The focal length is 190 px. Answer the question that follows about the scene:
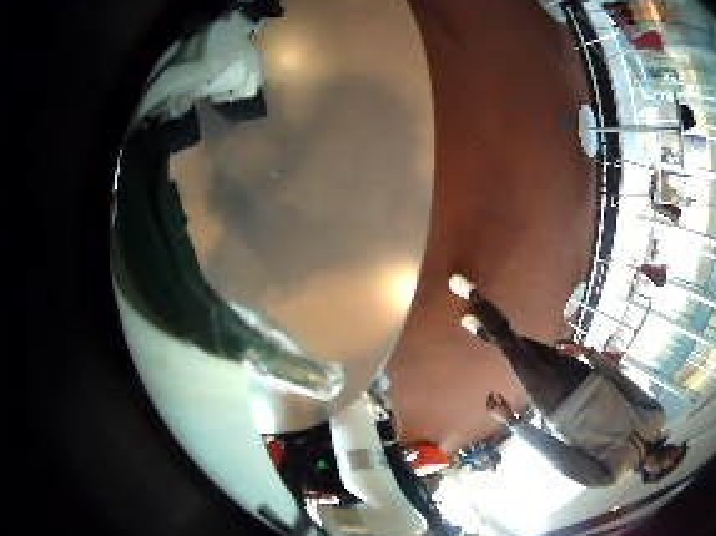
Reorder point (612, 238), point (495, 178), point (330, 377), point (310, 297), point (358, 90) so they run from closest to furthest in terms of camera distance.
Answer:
point (358, 90), point (310, 297), point (330, 377), point (495, 178), point (612, 238)

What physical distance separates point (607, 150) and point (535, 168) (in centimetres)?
167.1

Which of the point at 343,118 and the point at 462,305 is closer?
the point at 343,118

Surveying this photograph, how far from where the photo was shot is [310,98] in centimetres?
12.1

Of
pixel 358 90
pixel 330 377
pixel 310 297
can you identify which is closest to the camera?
pixel 358 90

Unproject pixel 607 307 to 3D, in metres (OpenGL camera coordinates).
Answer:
(3.077, -0.812, -0.963)

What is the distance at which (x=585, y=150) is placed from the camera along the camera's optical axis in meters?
0.537

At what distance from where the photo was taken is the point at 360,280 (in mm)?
190

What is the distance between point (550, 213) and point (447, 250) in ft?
2.492

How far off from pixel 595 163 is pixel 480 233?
1742 millimetres

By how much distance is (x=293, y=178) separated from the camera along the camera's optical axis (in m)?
0.150

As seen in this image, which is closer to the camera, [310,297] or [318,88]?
[318,88]

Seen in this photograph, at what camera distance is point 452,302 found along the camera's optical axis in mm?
766

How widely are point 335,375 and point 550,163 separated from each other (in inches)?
50.30

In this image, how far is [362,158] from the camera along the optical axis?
0.143 metres

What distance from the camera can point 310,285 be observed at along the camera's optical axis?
0.626 feet

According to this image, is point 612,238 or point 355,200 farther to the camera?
point 612,238

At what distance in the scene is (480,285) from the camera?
789mm

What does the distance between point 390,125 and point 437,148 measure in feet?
1.846

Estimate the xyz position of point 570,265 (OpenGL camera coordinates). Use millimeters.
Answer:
(1779, -77, -917)

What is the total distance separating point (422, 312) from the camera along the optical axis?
75.7 centimetres

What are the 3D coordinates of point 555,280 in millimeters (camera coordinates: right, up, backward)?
(1453, -181, -900)

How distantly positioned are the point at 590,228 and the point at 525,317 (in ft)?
4.095
